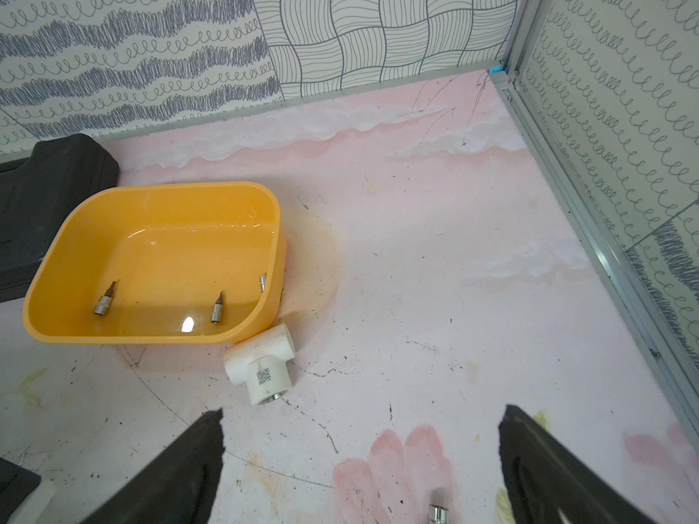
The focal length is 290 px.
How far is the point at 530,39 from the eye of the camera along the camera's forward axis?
44.4 cm

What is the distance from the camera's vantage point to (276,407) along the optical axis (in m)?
0.289

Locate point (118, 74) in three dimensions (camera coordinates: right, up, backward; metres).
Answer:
(-0.336, 0.255, -0.432)

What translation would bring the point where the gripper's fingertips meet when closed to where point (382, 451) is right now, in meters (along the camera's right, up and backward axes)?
(0.027, -0.109, -0.169)

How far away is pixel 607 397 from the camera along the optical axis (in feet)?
0.861

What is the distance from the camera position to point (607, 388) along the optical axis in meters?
0.265

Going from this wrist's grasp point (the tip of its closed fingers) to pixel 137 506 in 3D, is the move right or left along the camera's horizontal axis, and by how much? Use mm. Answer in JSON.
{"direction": "left", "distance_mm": 48}

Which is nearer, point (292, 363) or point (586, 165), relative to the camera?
point (292, 363)

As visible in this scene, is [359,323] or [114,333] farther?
[114,333]

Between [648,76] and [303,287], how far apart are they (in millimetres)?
424

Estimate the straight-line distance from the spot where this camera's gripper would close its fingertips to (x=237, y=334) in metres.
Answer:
0.189

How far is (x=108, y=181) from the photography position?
41.1 cm

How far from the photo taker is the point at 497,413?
0.877 ft

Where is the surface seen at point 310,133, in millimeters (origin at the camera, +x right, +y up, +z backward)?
(-58, 179, -438)

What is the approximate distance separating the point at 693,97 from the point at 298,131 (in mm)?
441

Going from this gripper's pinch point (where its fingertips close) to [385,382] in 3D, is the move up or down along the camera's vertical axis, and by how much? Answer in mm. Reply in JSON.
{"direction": "down", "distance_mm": 61}

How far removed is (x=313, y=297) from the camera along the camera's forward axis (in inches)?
13.04

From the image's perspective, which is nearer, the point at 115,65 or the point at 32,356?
the point at 32,356

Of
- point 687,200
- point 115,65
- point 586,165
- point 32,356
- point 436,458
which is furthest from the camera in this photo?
point 115,65

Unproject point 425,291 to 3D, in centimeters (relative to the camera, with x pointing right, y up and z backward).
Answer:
(8.4, -2.9, -32.1)

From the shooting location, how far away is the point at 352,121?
0.441 metres

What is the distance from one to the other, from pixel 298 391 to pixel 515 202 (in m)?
0.321

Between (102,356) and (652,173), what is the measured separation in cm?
63.0

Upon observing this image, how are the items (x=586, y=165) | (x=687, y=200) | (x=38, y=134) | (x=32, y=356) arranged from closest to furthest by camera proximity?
(x=687, y=200)
(x=32, y=356)
(x=586, y=165)
(x=38, y=134)

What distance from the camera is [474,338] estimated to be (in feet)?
0.970

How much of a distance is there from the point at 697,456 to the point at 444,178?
0.333 metres

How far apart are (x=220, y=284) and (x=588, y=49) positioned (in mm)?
531
